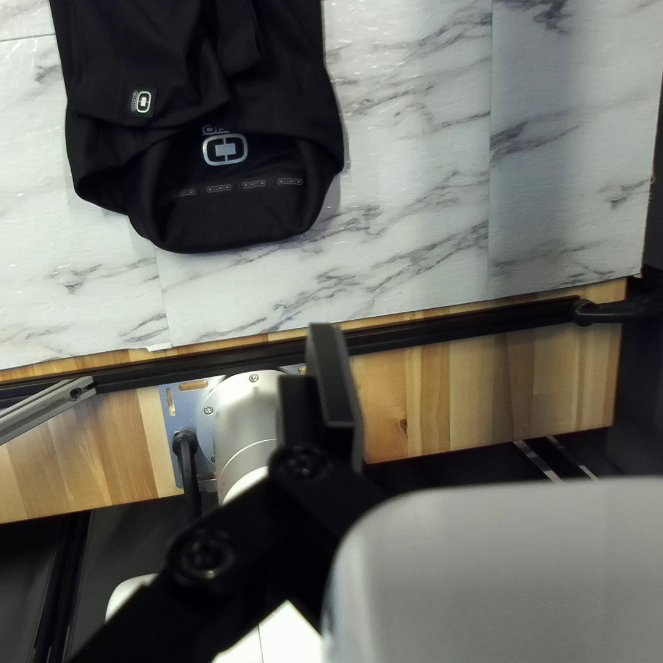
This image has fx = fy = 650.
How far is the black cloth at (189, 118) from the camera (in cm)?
51.6
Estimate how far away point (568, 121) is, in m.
0.567
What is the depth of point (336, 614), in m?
0.069
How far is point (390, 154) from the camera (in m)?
0.563
